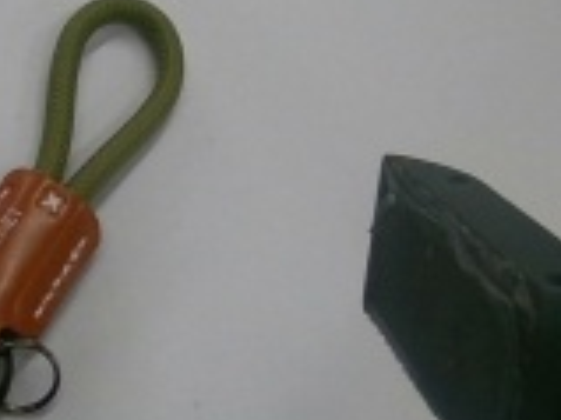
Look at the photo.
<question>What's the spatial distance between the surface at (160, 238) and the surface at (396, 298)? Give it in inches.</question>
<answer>3 inches</answer>
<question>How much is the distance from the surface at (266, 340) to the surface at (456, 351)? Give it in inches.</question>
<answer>4 inches</answer>
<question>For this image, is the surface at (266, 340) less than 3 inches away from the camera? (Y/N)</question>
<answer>N</answer>
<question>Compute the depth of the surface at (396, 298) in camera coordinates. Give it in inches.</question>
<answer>4 inches</answer>
